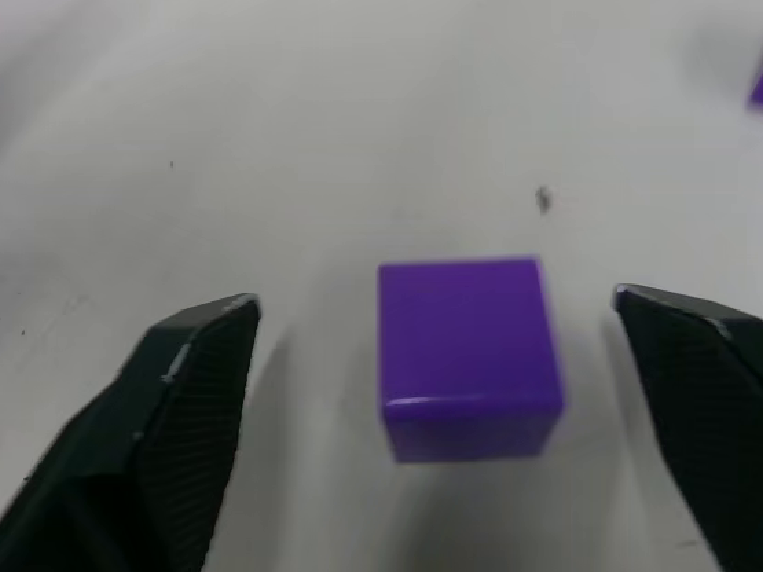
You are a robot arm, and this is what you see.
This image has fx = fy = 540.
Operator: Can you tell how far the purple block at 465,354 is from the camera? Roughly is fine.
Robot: 0.09m.
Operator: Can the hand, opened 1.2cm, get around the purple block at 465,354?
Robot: No.
